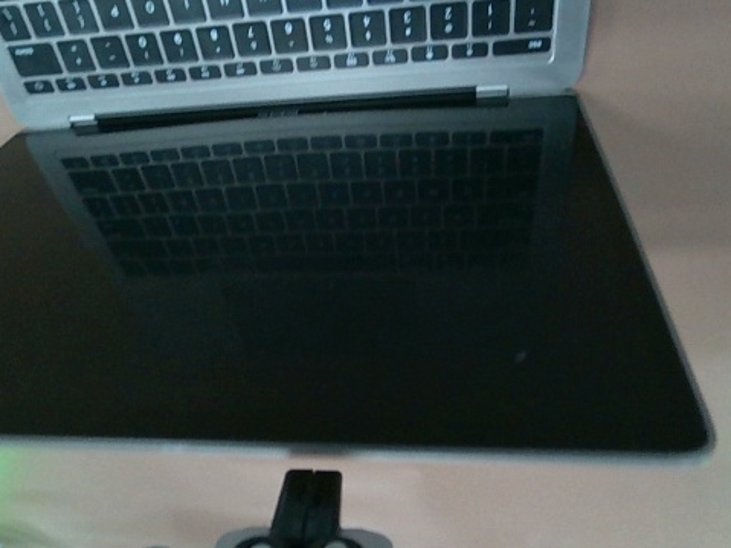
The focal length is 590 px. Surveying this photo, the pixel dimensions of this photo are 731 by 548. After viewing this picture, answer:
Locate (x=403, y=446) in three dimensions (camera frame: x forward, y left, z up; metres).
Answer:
(0.145, -0.009, -0.043)

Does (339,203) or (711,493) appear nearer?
(339,203)

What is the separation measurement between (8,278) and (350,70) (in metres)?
0.179

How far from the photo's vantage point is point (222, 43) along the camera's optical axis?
0.290m

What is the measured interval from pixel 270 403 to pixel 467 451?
0.054m

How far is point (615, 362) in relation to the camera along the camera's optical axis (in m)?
0.158

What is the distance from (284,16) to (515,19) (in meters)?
0.107

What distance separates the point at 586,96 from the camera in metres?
0.296

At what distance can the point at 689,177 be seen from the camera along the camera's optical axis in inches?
12.44

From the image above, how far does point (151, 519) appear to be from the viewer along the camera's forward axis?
573mm

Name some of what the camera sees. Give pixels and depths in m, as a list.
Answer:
- laptop (290,258): 0.211 m

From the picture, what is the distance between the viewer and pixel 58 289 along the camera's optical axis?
0.691 ft

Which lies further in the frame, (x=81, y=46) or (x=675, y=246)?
(x=675, y=246)

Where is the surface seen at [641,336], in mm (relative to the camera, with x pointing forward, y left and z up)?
(164, -77, -17)

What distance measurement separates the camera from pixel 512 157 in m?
0.250

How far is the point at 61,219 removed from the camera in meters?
0.249

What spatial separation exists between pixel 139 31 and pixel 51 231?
11.4 centimetres

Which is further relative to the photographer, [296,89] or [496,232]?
[296,89]
